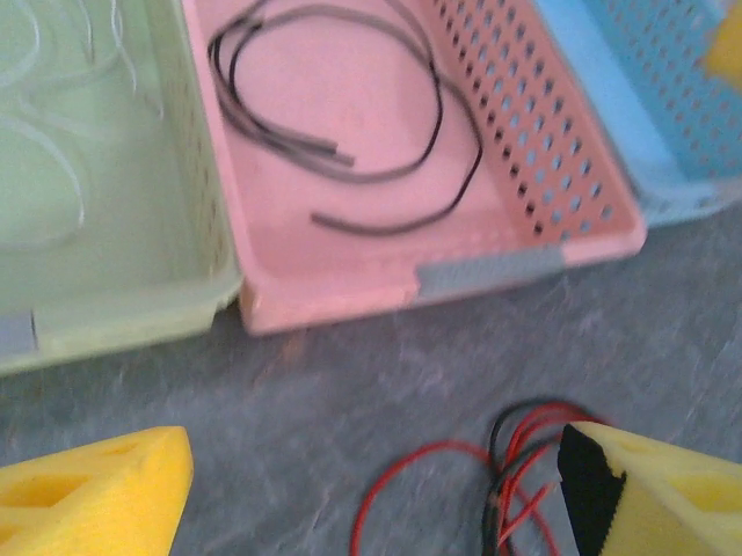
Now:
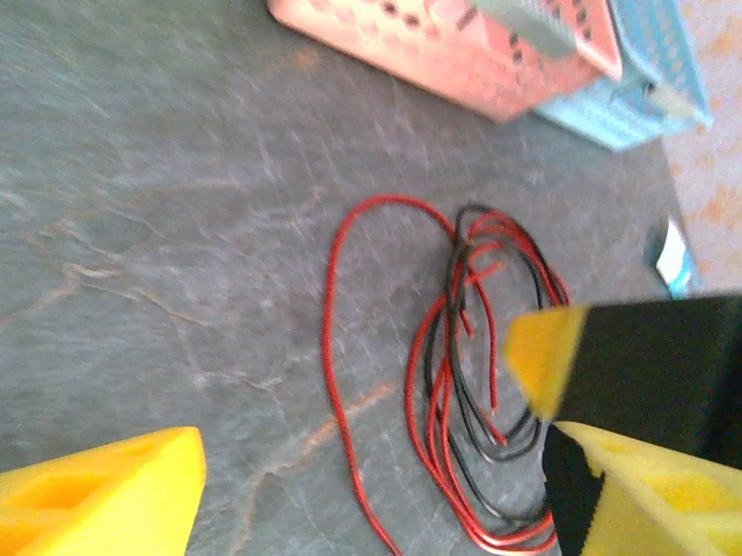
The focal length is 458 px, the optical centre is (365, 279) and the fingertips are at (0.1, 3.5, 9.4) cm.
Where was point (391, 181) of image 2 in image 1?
[406, 434]
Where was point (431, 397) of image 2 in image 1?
out of view
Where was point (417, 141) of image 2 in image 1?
[430, 367]
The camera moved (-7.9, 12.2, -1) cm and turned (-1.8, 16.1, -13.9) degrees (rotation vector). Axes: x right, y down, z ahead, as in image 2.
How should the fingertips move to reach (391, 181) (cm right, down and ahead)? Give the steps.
Same point in image 1: (406, 434)
Lens distortion: small
Corrected for the turn = (406, 434) rotated by (1.8, -16.1, 13.9) degrees = (240, 412)
Parallax in y = 412 - 181 = 231 px
Pixels from centre = 412 - 279 = 133 px
Depth = (focal length · move down - pixels from centre · move ahead) / parallax = (458 · 12.2 - 133 · (-1)) / 231 = (5587.6 - (-133)) / 231 = 5720.6 / 231 = 24.8 cm
Right of the camera = (x - centre x) · depth / focal length = (391 - 365) · 24.8 / 458 = 1.4 cm
Down from the camera = (y - centre y) · depth / focal length = (181 - 279) · 24.8 / 458 = -5.3 cm
From the fingertips = (right, down, depth) - fingertips = (1.4, -5.3, 24.8) - (0.1, 3.5, 9.4) = (1.3, -8.8, 15.4) cm
Between the fingers? no
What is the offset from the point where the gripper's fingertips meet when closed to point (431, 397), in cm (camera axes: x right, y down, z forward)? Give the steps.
Same point in image 1: out of view, so can't triangulate
Depth ≈ 22.0 cm
Right of the camera = (x - centre x) · depth / focal length = (431 - 365) · 22.0 / 458 = 3.2 cm
Down from the camera = (y - centre y) · depth / focal length = (397 - 279) · 22.0 / 458 = 5.7 cm
From the fingertips = (right, down, depth) - fingertips = (3.2, 5.7, 22.0) - (0.1, 3.5, 9.4) = (3.1, 2.2, 12.6) cm
Between the fingers? no
